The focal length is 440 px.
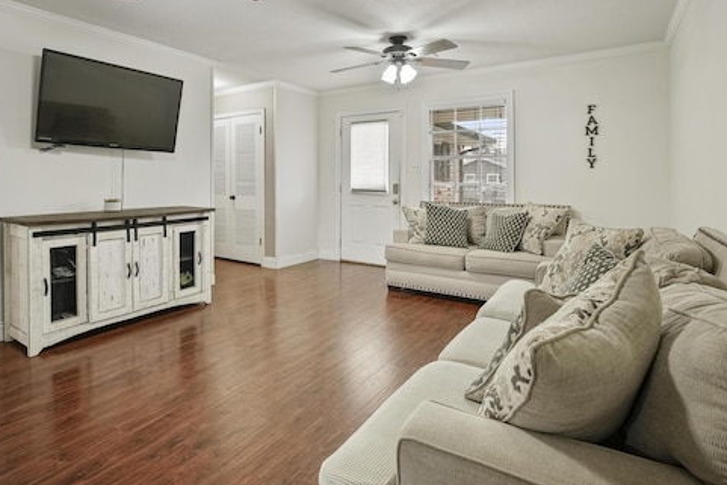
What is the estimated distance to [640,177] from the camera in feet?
15.5

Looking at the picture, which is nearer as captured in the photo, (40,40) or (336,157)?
(40,40)

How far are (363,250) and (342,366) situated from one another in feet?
11.6

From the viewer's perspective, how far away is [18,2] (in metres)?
2.88

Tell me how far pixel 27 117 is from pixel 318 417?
308cm

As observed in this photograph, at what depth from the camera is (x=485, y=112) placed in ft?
17.6

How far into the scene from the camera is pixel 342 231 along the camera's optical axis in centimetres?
646

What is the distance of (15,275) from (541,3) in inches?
171

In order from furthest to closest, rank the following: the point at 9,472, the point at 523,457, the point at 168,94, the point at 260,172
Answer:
the point at 260,172 > the point at 168,94 > the point at 9,472 > the point at 523,457

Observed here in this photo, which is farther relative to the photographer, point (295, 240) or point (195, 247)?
point (295, 240)

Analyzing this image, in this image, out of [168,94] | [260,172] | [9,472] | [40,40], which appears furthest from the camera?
[260,172]

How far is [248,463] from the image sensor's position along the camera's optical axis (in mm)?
1866

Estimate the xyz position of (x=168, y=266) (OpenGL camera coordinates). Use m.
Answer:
(-1.68, -0.20, -3.64)

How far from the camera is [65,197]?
3.38 metres

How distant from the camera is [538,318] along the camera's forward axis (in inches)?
52.0

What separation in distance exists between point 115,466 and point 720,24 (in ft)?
11.8

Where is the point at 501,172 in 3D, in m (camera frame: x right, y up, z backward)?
(1.60, 0.84, -5.37)

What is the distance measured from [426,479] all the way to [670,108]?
188 inches

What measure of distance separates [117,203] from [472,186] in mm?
3965

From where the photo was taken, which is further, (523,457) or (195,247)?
(195,247)

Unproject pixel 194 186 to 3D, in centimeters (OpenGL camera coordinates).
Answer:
(-180, 60, -448)

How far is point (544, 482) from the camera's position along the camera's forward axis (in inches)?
36.6

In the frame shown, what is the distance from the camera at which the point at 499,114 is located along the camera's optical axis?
531 cm
